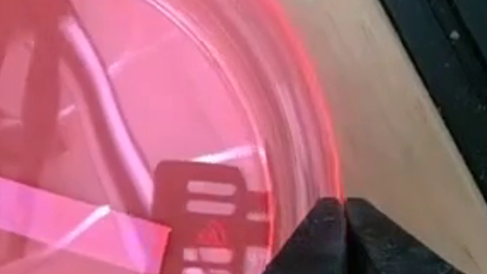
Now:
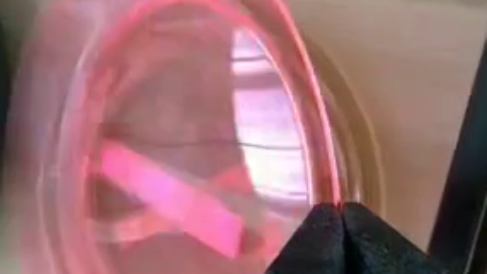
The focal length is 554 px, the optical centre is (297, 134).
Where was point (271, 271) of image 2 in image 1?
on the gripper
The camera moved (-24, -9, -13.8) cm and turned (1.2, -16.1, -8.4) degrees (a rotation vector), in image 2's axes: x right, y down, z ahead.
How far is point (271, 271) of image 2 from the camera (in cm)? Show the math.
Same point in image 1: it moves with the camera, so can't triangulate
Depth by eye ≈ 7.4 cm
